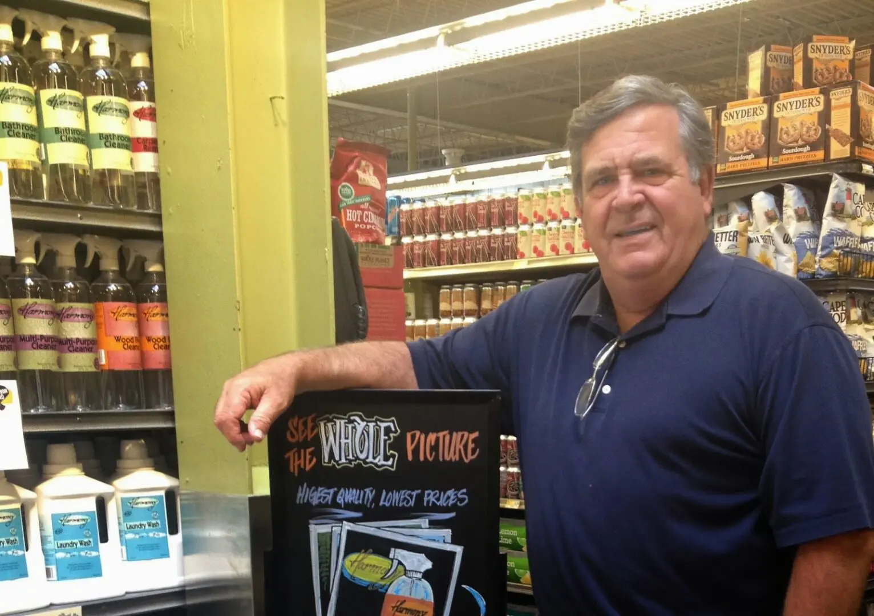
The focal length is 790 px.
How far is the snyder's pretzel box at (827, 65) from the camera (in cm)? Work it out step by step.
Edges: (793, 62), (852, 62)
Physical size ≈ 29.9 cm
Size in the image = 852 - 793 = 59 px
Depth = focal length × physical size / size in the image = 790 × 29.9 / 59 = 400.4 cm
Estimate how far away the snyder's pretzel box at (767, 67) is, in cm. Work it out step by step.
Edges: (769, 44), (769, 95)
Physical size ≈ 26.5 cm
Size in the image = 95 - 44 = 51 px
Depth = focal length × physical size / size in the image = 790 × 26.5 / 51 = 410.5 cm
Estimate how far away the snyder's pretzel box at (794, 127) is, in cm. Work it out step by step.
Edges: (797, 91), (797, 165)
Physical size ≈ 35.8 cm
Size in the image = 165 - 91 = 74 px
Depth = focal length × physical size / size in the image = 790 × 35.8 / 74 = 382.2 cm
